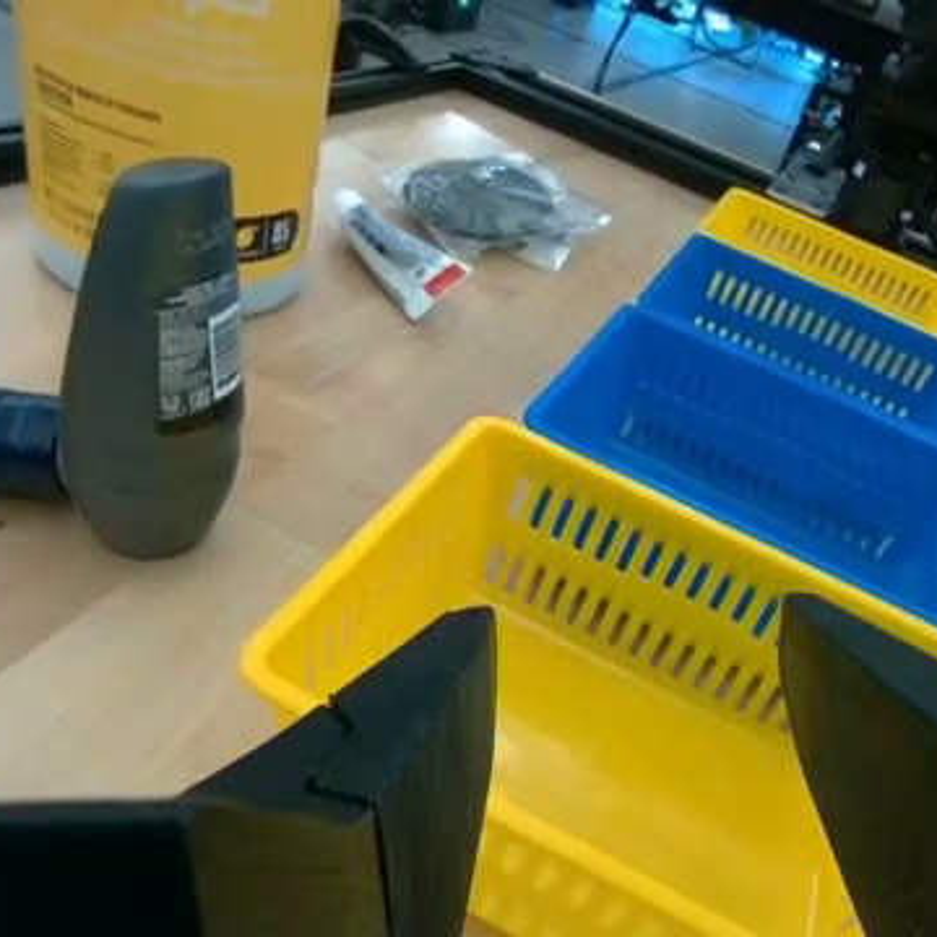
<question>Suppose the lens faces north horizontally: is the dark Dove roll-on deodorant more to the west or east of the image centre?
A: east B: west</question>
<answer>B</answer>
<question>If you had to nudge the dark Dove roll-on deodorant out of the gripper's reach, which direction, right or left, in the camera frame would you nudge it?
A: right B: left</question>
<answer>B</answer>
